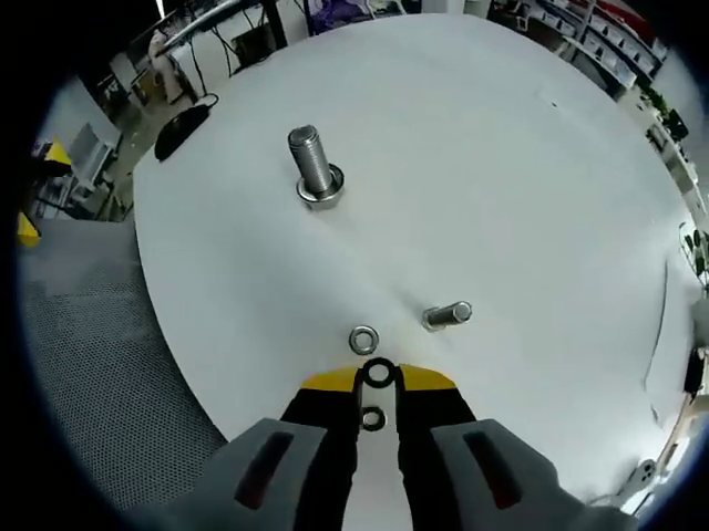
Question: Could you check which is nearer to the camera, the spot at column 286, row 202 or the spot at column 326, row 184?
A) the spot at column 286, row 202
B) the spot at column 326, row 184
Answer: B

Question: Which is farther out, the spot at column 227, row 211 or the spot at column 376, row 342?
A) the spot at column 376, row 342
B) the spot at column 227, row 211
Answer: B

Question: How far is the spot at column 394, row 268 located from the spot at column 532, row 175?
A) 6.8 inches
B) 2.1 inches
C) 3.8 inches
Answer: A

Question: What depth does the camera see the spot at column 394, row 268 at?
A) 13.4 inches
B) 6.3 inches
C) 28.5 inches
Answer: B

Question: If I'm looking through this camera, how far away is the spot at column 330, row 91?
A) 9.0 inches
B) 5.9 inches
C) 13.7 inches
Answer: A

